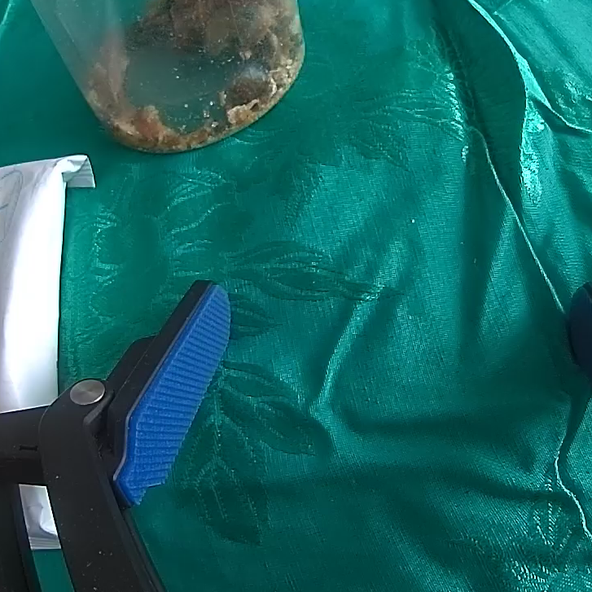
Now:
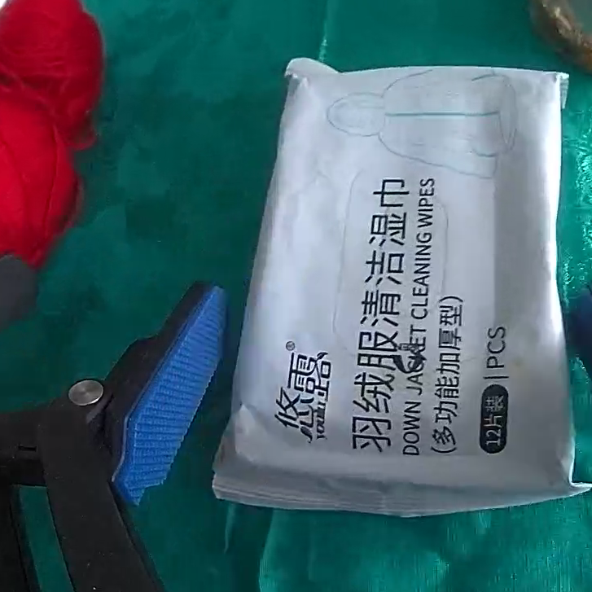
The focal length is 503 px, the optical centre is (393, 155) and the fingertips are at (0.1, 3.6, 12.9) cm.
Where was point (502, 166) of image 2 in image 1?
out of view
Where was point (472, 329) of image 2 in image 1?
out of view
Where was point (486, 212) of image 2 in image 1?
out of view
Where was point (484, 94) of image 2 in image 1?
[4, 191]
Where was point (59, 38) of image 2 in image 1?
out of view
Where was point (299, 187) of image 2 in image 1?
out of view
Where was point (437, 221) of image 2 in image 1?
out of view
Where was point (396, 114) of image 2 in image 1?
out of view
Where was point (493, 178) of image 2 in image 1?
out of view
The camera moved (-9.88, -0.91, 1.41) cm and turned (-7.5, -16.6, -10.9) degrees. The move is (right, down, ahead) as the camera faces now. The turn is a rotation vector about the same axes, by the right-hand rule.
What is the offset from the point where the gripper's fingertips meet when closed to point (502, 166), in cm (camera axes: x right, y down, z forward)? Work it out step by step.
In image 1: out of view, so can't triangulate
Depth by eye ≈ 11.7 cm
Right of the camera = (x - centre x) · depth / focal length = (502 - 393) · 11.7 / 503 = 2.5 cm
Down from the camera = (y - centre y) · depth / focal length = (166 - 155) · 11.7 / 503 = 0.3 cm
Offset = (right, down, depth) - fingertips = (2.5, 0.3, 11.7) - (0.1, 3.6, 12.9) = (2.4, -3.3, -1.2) cm
Between the fingers? no
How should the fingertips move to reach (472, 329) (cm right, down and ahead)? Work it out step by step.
In image 1: out of view, so can't triangulate
Depth by eye ≈ 9.9 cm
Right of the camera ≈ 1.7 cm
Down from the camera ≈ 3.6 cm
Offset = (right, down, depth) - fingertips = (1.7, 3.6, 9.9) - (0.1, 3.6, 12.9) = (1.6, 0.0, -3.0) cm
Between the fingers? maybe
